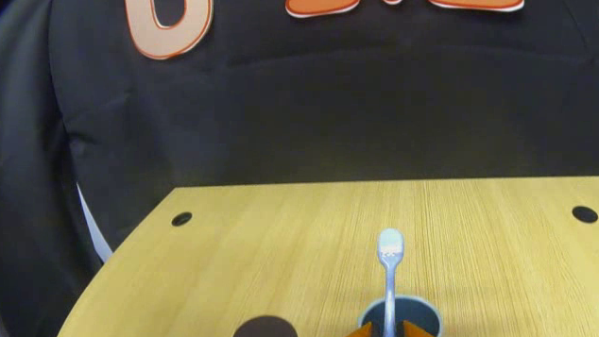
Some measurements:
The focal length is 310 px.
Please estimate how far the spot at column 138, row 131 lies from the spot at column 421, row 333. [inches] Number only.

31.3

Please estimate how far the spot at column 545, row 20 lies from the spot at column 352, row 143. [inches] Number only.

17.0

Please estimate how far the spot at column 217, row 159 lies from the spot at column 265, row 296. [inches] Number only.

16.0

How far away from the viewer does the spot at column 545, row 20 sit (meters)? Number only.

0.296

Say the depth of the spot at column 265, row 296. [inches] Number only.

15.1

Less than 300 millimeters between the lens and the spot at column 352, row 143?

No.

